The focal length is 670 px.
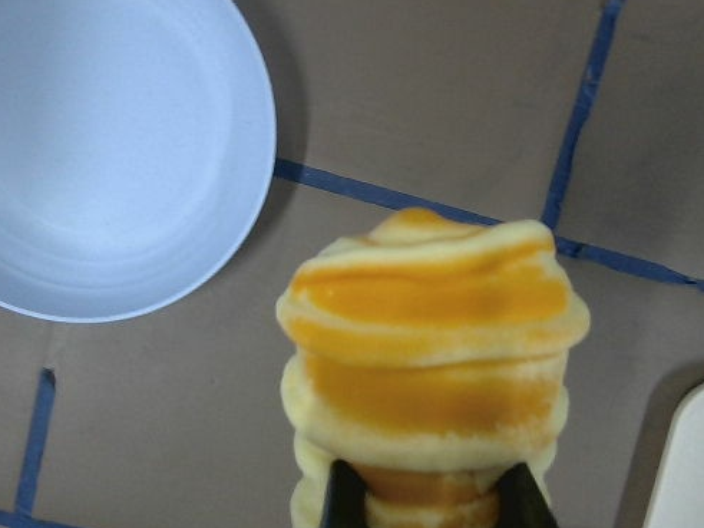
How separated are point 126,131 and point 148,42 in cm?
4.7

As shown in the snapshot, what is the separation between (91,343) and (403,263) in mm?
287

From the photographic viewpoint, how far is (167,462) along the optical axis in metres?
0.39

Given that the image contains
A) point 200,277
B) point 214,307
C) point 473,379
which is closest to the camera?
point 473,379

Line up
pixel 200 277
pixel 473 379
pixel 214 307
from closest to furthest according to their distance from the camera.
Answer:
1. pixel 473 379
2. pixel 200 277
3. pixel 214 307

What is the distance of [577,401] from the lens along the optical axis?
1.288 ft

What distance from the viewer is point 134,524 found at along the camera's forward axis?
401mm

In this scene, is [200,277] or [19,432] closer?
[200,277]

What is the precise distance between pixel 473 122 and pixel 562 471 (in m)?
0.22

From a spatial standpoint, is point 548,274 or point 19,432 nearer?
point 548,274

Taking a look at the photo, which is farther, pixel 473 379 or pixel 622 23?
pixel 622 23

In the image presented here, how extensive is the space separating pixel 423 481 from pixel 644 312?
29.1cm

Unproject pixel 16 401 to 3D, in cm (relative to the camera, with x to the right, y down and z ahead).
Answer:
(-19.0, 7.8, 38.5)

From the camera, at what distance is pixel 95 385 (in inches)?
15.14

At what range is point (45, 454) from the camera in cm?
39.1

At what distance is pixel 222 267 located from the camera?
14.73 inches

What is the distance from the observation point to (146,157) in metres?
0.36

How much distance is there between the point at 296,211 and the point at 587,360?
191 millimetres

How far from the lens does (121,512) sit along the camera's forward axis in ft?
1.31

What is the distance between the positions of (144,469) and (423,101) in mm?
265

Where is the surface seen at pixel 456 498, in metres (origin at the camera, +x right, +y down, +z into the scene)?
(0.022, 0.049, 0.139)

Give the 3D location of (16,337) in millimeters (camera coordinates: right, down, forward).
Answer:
(-187, 41, 379)

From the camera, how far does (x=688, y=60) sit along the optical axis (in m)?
0.36
